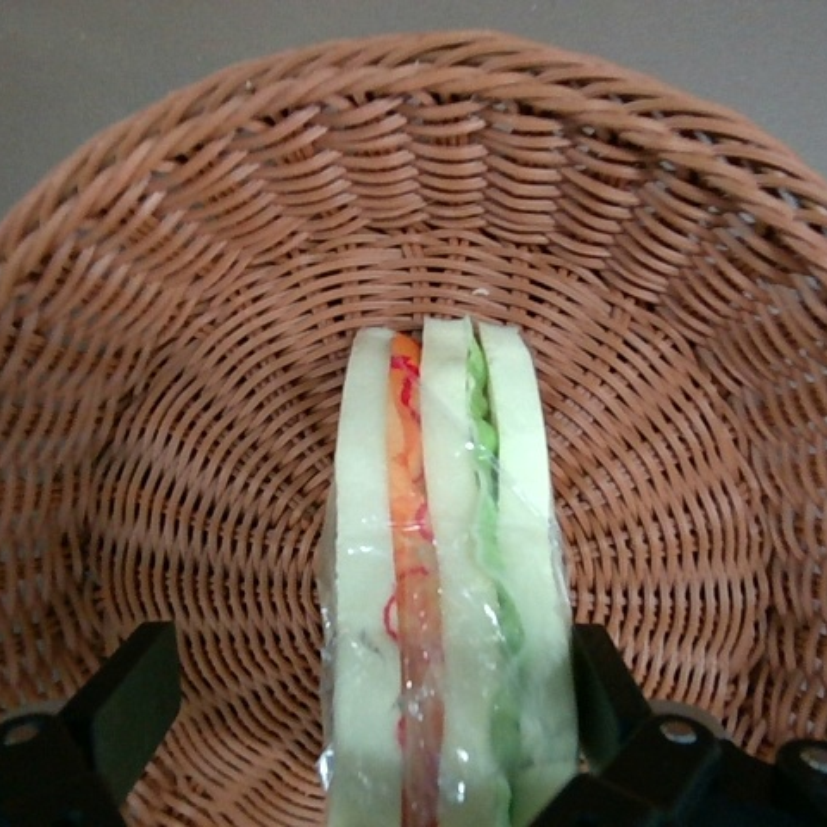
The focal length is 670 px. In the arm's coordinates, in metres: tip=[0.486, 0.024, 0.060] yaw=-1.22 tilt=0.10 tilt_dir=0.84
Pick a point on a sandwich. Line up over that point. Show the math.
Sandwich: pixel (450, 569)
Where the gripper would land: (379, 636)
Offset right in the picture ≈ 0.018 m
Offset up in the picture ≈ 0.023 m
Picture right, in the arm's axes = (cos(yaw), sin(yaw)) = (cos(-1.22), sin(-1.22)) = (0.344, -0.939)
Picture up, in the arm's axes = (-sin(yaw), cos(yaw)) = (0.939, 0.344)
Move = offset right × picture right + offset up × picture up = 0.018 × (0.344, -0.939) + 0.023 × (0.939, 0.344) = (0.028, -0.009) m
Goal = tip + move = (0.486, 0.024) + (0.028, -0.009) = (0.514, 0.015) m
Length of the move = √(0.028² + (-0.009)²) = 0.029 m
Already lined up (within 0.02 m)? 0.029 ≥ 0.02, so no
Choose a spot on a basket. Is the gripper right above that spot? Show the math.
Basket: pixel (183, 343)
Where the gripper would land: (379, 636)
Offset right in the picture ≈ -0.066 m
Offset up in the picture ≈ 0.075 m
Picture right, in the arm's axes = (cos(yaw), sin(yaw)) = (cos(-1.22), sin(-1.22)) = (0.344, -0.939)
Picture up, in the arm's axes = (-sin(yaw), cos(yaw)) = (0.939, 0.344)
Move = offset right × picture right + offset up × picture up = -0.066 × (0.344, -0.939) + 0.075 × (0.939, 0.344) = (0.048, 0.088) m
Goal = tip + move = (0.486, 0.024) + (0.048, 0.088) = (0.534, 0.112) m
Length of the move = √(0.048² + 0.088²) = 0.100 m
Lined up (within 0.02 m)? 0.100 ≥ 0.02, so no
